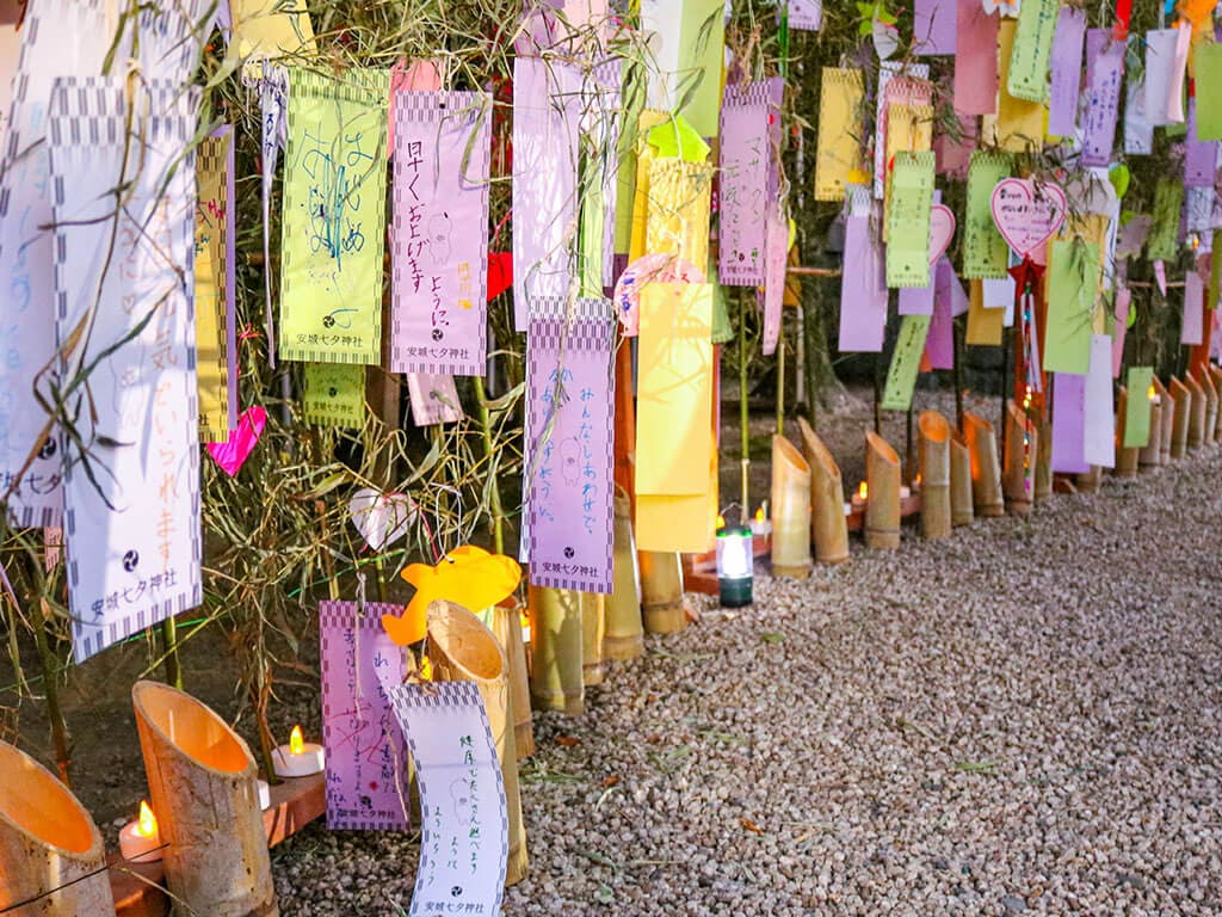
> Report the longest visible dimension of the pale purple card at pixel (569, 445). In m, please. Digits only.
0.25
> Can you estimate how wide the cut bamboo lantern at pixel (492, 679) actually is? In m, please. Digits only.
0.07
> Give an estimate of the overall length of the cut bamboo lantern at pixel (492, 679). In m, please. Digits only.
0.26
